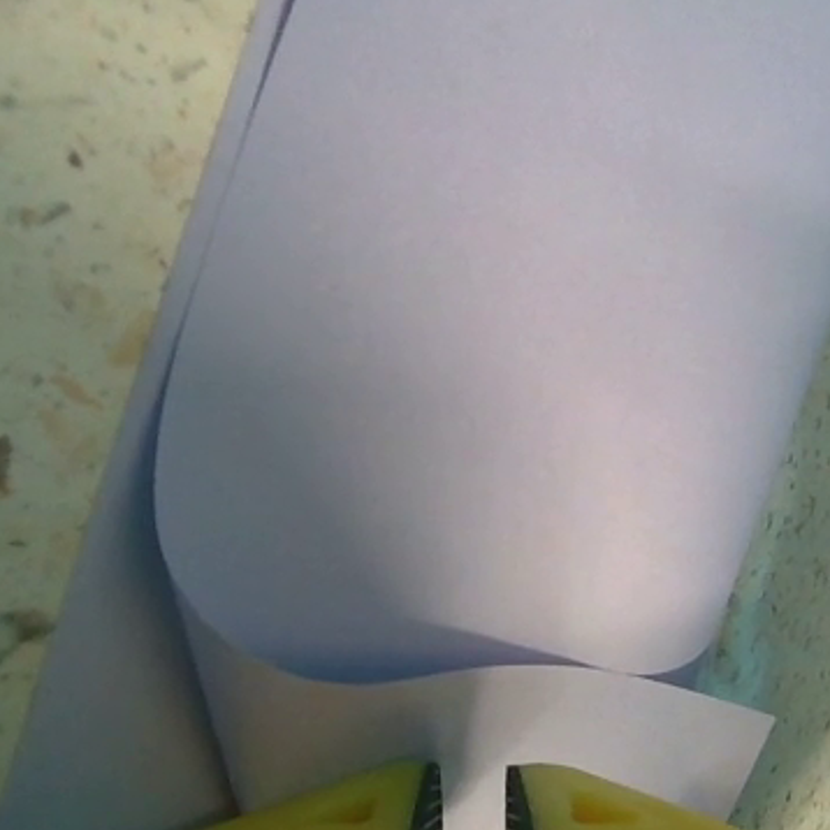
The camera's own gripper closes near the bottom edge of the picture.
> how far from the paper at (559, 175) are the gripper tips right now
approx. 6.5 centimetres
